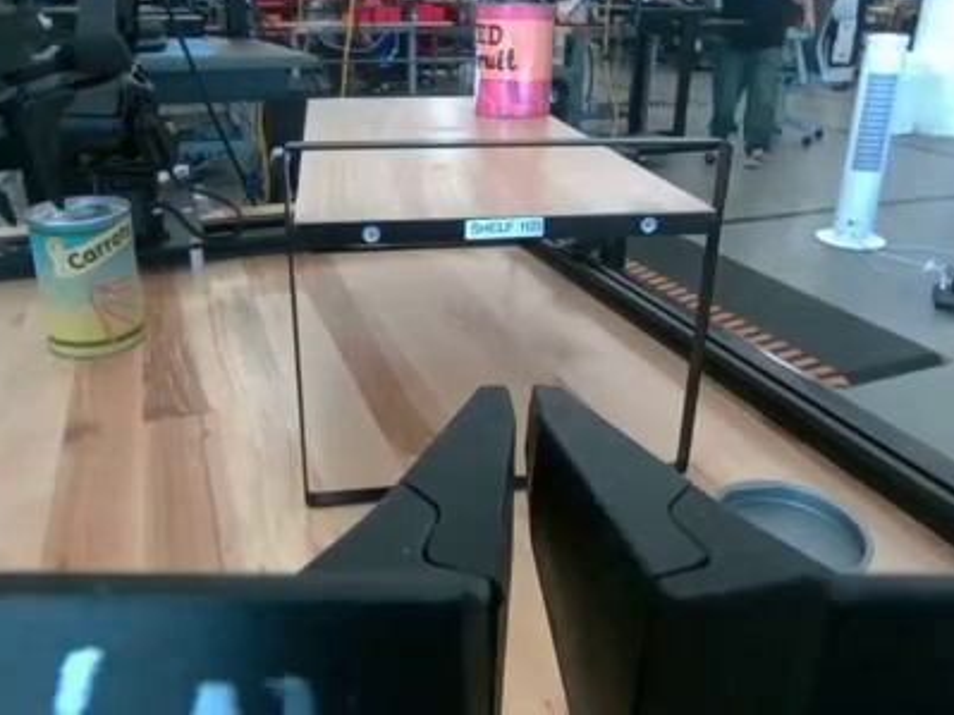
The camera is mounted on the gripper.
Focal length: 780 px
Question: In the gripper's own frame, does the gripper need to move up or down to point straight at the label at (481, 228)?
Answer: down

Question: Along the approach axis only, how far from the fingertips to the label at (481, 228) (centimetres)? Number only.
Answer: 24.1

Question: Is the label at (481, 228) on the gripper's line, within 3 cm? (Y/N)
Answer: N

